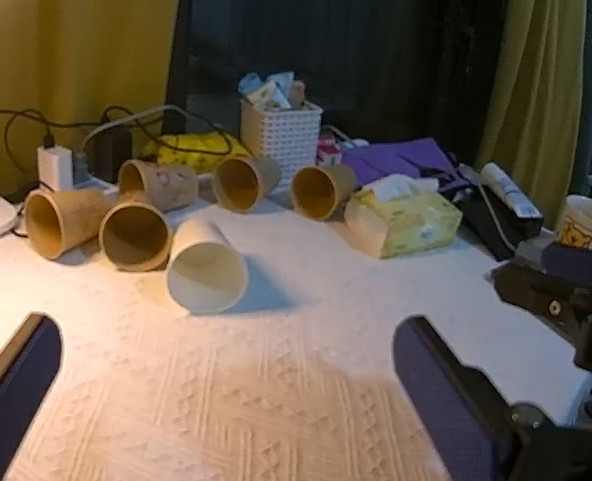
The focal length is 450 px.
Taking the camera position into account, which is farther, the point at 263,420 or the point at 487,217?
the point at 487,217

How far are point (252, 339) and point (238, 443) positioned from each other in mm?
110

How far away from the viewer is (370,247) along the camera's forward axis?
52.4 cm

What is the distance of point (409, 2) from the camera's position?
1126mm

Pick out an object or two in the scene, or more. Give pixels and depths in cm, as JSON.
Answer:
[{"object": "white paper cup", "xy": [207, 268], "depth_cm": 38.4}]

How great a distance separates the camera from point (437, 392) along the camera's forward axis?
9.8 centimetres

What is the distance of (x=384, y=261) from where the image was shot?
514 mm

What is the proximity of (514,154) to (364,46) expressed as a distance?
1.664 ft

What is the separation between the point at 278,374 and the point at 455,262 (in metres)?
0.288

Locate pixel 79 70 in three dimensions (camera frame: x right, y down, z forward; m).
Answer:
(-0.263, -0.210, 0.473)

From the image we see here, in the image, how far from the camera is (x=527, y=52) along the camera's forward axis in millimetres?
995

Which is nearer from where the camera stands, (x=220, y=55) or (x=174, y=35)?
(x=174, y=35)

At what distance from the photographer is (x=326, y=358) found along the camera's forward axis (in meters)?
0.366

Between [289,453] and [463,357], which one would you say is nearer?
[289,453]

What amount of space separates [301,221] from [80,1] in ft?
1.286

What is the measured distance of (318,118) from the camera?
643 millimetres

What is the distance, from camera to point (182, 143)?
1.937ft

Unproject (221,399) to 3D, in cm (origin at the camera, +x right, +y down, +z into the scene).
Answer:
(-5.2, 11.8, 31.0)
